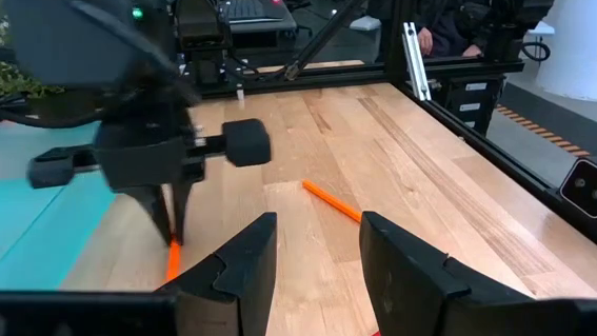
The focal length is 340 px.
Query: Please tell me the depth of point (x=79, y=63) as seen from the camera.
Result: 6.5 in.
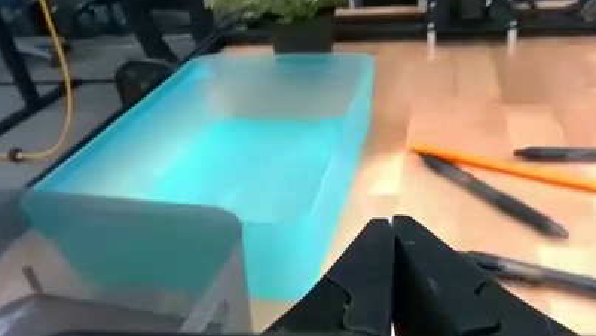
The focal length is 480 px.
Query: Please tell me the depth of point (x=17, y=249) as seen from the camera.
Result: 12.4 in.
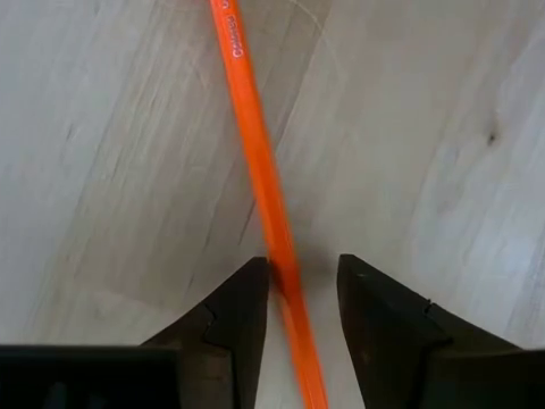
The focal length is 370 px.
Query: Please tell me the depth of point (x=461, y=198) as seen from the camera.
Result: 3.7 in.
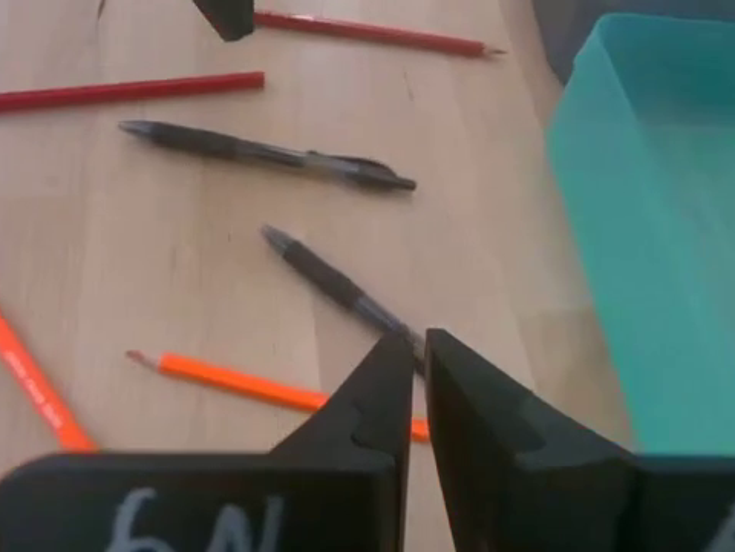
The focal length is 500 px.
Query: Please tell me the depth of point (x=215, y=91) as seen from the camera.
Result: 10.2 in.
